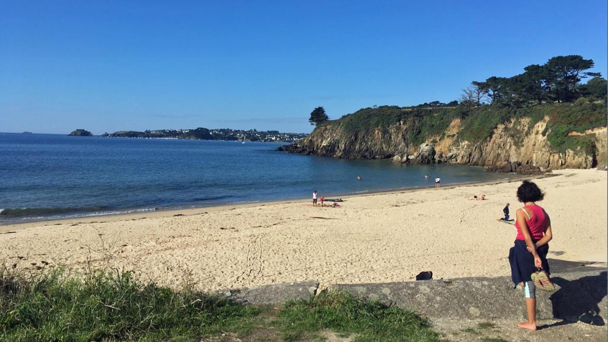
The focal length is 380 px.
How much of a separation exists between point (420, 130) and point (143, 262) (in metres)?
67.5

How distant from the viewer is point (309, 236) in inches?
591

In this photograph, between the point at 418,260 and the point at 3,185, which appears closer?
the point at 418,260

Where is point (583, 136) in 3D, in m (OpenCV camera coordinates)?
(33.84, -4.17, 45.91)

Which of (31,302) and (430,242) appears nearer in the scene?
(31,302)

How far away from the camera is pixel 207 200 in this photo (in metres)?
27.3

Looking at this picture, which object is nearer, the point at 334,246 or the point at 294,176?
the point at 334,246

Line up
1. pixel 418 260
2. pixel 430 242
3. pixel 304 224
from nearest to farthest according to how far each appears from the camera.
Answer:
pixel 418 260 → pixel 430 242 → pixel 304 224

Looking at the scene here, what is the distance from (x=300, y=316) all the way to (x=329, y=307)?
42cm

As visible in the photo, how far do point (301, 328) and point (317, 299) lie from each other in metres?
0.74

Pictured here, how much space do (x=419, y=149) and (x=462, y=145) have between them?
6.97m

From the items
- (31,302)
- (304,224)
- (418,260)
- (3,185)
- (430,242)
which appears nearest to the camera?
(31,302)

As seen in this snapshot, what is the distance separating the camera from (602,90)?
56500mm

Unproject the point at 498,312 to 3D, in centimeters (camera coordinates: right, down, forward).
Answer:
(253, 185, 495)

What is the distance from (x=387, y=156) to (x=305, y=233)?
6096 cm

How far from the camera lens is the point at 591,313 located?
4855 mm

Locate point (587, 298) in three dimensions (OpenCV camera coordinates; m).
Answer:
(3.74, 1.69, 5.01)

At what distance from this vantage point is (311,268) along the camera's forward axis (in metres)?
11.0

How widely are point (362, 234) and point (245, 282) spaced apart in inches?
275

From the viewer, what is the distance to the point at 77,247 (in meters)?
13.5

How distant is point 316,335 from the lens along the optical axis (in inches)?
172

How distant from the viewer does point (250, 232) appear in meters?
16.1

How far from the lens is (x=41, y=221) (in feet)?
65.1
